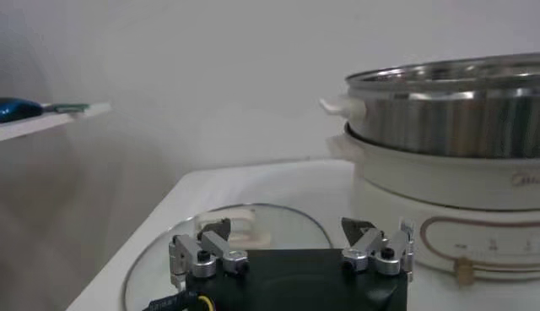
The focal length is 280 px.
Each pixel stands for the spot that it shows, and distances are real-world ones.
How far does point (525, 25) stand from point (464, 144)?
58.1cm

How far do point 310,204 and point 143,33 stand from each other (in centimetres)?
54.7

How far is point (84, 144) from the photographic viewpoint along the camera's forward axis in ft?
2.449

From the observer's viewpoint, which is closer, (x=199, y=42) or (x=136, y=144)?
(x=199, y=42)

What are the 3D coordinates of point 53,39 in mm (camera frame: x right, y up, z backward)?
(-527, 285, -660)

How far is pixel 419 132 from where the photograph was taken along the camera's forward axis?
27.5 centimetres

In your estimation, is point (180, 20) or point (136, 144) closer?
point (180, 20)

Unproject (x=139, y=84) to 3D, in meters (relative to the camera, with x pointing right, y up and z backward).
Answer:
(-0.332, 0.182, -0.687)

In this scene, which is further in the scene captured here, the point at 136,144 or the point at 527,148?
the point at 136,144

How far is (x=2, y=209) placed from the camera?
2.713ft

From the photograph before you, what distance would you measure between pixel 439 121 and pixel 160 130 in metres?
0.648

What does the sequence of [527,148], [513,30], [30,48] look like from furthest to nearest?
[30,48]
[513,30]
[527,148]

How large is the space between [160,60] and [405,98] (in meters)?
0.587

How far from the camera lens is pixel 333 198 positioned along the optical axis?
0.524 metres

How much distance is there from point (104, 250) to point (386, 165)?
2.960 ft

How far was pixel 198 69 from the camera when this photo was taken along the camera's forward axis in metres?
0.667

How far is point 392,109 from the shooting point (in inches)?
11.46

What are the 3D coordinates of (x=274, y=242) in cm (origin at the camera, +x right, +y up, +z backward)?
(0.3, -12.6, -41.7)

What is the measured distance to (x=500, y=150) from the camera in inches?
9.58

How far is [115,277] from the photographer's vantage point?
0.386m

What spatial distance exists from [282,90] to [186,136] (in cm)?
27.5

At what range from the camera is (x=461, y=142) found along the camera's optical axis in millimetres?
255

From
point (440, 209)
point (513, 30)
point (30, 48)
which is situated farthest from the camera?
point (30, 48)
